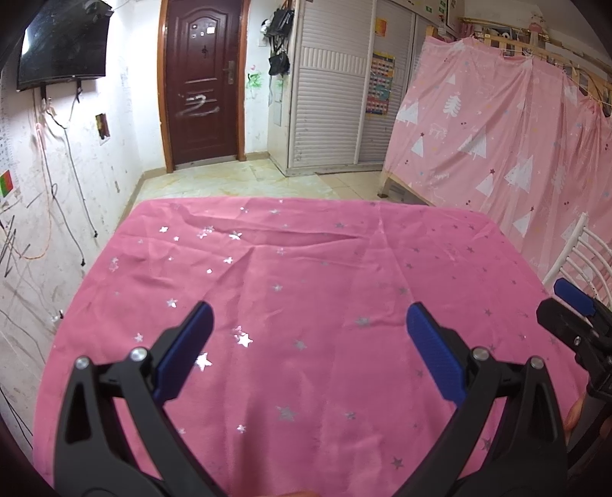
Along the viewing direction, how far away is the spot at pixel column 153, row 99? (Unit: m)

Approximately 1.6 meters.

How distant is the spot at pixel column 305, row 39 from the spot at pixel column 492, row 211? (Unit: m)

Best guess: 1.9 meters.

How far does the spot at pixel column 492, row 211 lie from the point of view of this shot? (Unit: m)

The spot at pixel column 492, row 211 sits about 1.1 meters away.

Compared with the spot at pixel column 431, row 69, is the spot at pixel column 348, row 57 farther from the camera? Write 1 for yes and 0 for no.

1

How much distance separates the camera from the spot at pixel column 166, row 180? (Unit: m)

Somewhere near 2.0 meters.

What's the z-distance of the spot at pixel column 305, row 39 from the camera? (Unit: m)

I'd say 1.4 meters.

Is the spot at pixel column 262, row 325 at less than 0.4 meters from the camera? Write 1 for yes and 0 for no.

1

